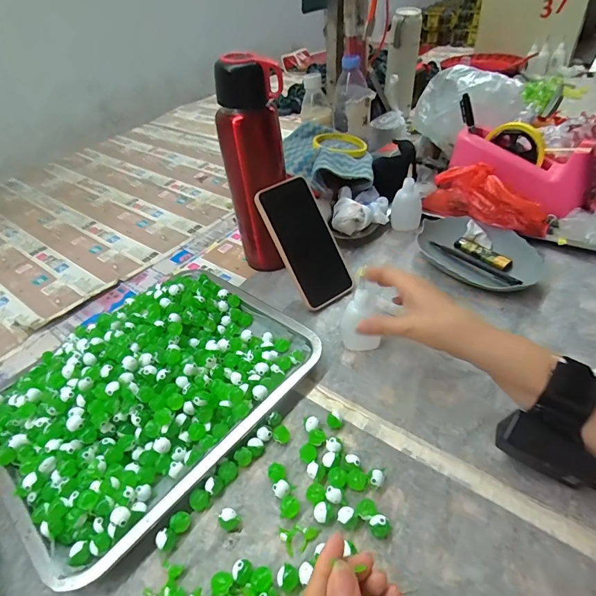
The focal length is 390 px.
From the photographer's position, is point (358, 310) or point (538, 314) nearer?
point (358, 310)

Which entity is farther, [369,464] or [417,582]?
[369,464]

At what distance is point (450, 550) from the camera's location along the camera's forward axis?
29.3cm

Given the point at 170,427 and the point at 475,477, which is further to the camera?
the point at 170,427

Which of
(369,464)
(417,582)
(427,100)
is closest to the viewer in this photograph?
(417,582)

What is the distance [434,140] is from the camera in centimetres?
66.0

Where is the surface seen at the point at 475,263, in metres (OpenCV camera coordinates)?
(0.235, -0.046, 0.517)

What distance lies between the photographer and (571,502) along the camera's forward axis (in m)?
0.309

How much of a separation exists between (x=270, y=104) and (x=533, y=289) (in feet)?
1.253

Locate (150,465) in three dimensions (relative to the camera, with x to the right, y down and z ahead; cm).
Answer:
(-13.3, 15.1, 35.2)

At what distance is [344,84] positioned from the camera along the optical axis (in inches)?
27.82

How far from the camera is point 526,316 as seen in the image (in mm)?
452

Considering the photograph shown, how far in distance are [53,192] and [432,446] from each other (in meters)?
0.880

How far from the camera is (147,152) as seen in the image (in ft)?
3.116

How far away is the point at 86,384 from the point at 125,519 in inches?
5.21

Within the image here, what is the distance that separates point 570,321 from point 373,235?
0.905 ft

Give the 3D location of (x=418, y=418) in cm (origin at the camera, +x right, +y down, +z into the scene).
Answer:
(11.6, 11.6, 37.6)

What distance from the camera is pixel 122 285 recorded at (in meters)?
0.580

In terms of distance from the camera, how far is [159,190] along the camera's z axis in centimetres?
80.4

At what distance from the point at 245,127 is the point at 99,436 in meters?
0.363

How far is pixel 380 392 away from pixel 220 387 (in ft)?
0.534

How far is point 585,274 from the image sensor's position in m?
0.489

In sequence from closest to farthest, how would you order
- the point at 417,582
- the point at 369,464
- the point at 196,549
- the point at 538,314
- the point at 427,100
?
the point at 417,582, the point at 196,549, the point at 369,464, the point at 538,314, the point at 427,100
